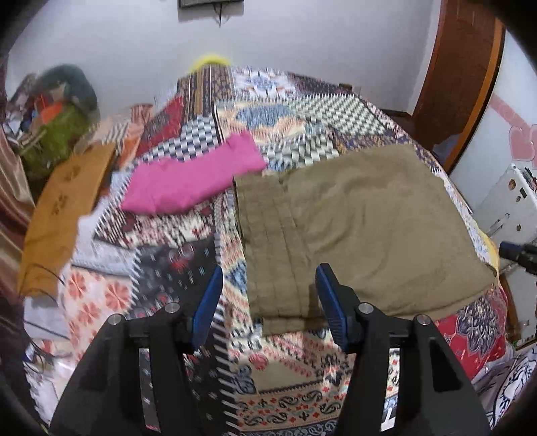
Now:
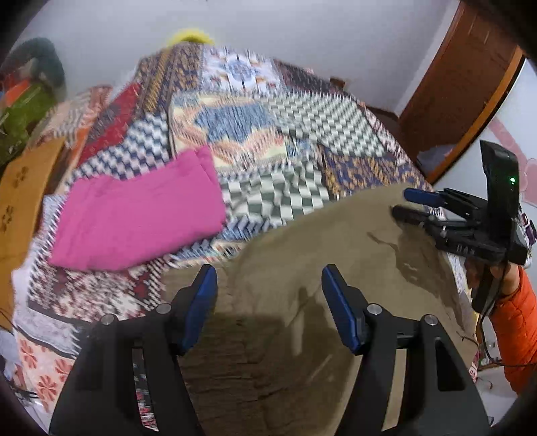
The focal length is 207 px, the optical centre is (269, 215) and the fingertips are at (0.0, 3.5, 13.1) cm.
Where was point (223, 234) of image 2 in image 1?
[267, 168]
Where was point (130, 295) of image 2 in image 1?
[195, 217]
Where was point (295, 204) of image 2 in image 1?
[314, 157]
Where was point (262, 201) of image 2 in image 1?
[291, 153]
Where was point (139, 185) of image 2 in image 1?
[195, 162]
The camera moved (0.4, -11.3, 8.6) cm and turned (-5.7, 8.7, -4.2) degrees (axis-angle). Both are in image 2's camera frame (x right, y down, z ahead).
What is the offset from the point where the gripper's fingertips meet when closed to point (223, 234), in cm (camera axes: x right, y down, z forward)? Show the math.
In image 1: (267, 168)
Lens distortion: small
Without the rotation = (267, 168) rotated by (5.7, -8.7, 4.2) degrees = (239, 144)
Shift in y = 144 - 234 = -90 px
Pixels from centre = 144 - 215 = -71 px
Depth = (focal length * move down - pixels from centre * move ahead) / shift = (207 * (-11.3) - (-71) * 8.6) / (-90) = (-2339.1 - (-610.6)) / (-90) = -1728.5 / (-90) = 19.2 cm
Right of the camera = (x - centre x) * depth / focal length = (223 - 269) * 19.2 / 207 = -4.3 cm
Down from the camera = (y - centre y) * depth / focal length = (234 - 215) * 19.2 / 207 = 1.8 cm
Offset = (right, down, depth) - fingertips = (-4.3, 1.8, 19.2) - (0.0, 3.5, 13.1) = (-4.3, -1.7, 6.1) cm
If I closed now, would that point be between the fingertips? no
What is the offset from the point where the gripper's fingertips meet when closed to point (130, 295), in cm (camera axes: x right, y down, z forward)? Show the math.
In image 1: (195, 217)
Lens distortion: too large to triangulate
Depth: about 16.2 cm
Right of the camera: about -14.1 cm
Down from the camera: about 8.1 cm
Offset = (right, down, depth) - fingertips = (-14.1, 8.1, 16.2) - (0.0, 3.5, 13.1) = (-14.1, 4.6, 3.1) cm
If I closed now, would that point be between the fingertips? no
